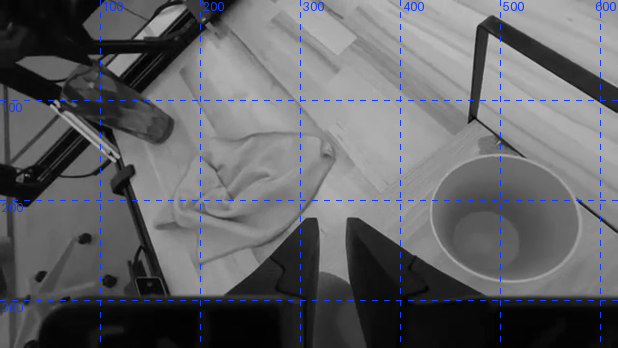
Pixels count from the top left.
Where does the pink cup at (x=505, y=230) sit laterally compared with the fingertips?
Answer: 168 millimetres right
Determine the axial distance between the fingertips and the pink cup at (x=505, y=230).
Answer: 151 millimetres
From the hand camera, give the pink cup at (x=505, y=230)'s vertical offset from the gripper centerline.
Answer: 88 millimetres down
